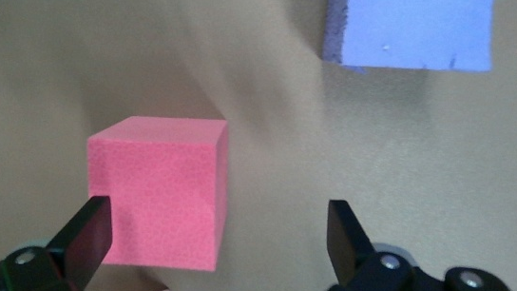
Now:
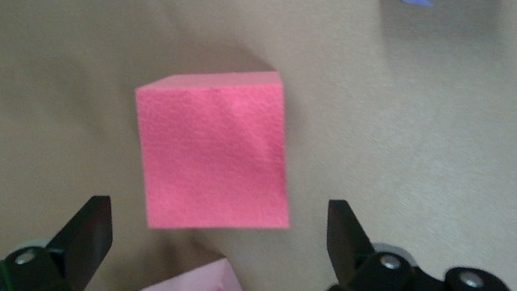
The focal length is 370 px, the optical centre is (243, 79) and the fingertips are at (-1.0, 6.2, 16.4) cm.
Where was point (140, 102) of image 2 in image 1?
[90, 149]
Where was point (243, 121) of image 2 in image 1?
[180, 174]
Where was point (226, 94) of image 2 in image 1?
[166, 149]
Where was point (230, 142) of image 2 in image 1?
[168, 192]
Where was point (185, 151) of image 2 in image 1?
[127, 196]
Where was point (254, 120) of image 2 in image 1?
[189, 174]
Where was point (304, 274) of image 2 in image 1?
out of view
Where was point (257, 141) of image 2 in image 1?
[191, 192]
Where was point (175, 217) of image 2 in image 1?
[113, 255]
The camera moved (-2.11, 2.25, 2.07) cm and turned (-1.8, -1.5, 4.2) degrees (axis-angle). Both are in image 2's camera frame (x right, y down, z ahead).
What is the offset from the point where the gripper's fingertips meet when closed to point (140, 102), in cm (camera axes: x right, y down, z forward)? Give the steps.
Match in image 1: (90, 149)
Lens distortion: small
With the camera's turn undone = (90, 149) rotated by (1.8, 1.5, -4.2) degrees = (107, 147)
Disparity in y = 147 - 102 = 45 px
Pixels from centre = 147 - 79 = 68 px
Depth = (focal length * move down - pixels from centre * move ahead) / disparity = (370 * 2.25 - 68 * 2.07) / 45 = (832.5 - 140.76) / 45 = 691.74 / 45 = 15.4 cm
Right of the camera = (x - centre x) * depth / focal length = (140 - 243) * 15.4 / 370 = -4.3 cm
Down from the camera = (y - centre y) * depth / focal length = (102 - 79) * 15.4 / 370 = 1.0 cm
From the fingertips = (right, down, depth) - fingertips = (-4.3, 1.0, 15.4) - (-1.0, 6.2, 16.4) = (-3.3, -5.2, -1.0) cm
Between the fingers? no
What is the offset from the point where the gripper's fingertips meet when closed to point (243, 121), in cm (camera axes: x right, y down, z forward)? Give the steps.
Match in image 1: (180, 174)
Lens distortion: small
With the camera's turn undone = (180, 174) rotated by (1.8, 1.5, -4.2) degrees = (197, 165)
Disparity in x = 197 - 243 = -46 px
Pixels from centre = 197 - 243 = -46 px
Depth = (focal length * move right - pixels from centre * move ahead) / disparity = (370 * (-2.11) - (-46) * 2.07) / (-46) = (-780.7 - (-95.22)) / (-46) = -685.48 / (-46) = 14.9 cm
Right of the camera = (x - centre x) * depth / focal length = (243 - 243) * 14.9 / 370 = 0.0 cm
Down from the camera = (y - centre y) * depth / focal length = (121 - 79) * 14.9 / 370 = 1.7 cm
From the fingertips = (right, down, depth) - fingertips = (0.0, 1.7, 14.9) - (-1.0, 6.2, 16.4) = (1.0, -4.5, -1.5) cm
Between the fingers? no
